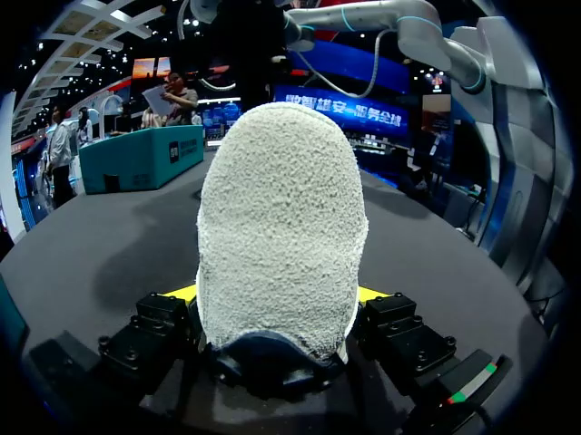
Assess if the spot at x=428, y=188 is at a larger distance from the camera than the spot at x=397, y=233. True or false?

true

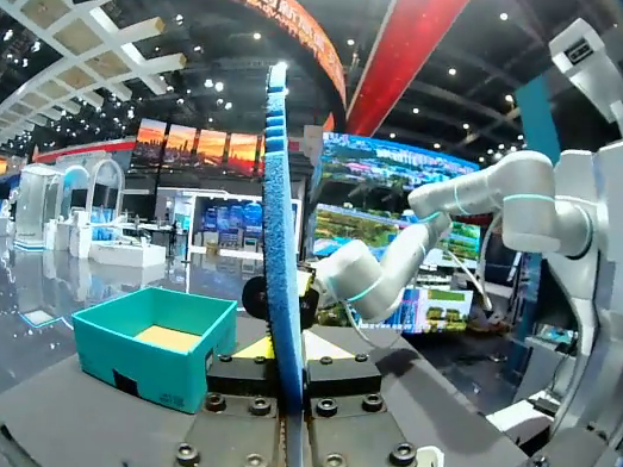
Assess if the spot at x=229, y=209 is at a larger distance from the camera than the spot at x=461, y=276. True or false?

true

